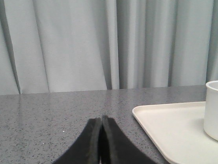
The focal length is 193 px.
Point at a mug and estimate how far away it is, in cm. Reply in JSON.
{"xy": [217, 110], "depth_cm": 30.4}
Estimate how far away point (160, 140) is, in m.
0.328
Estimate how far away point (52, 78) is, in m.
0.629
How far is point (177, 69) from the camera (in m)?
0.692
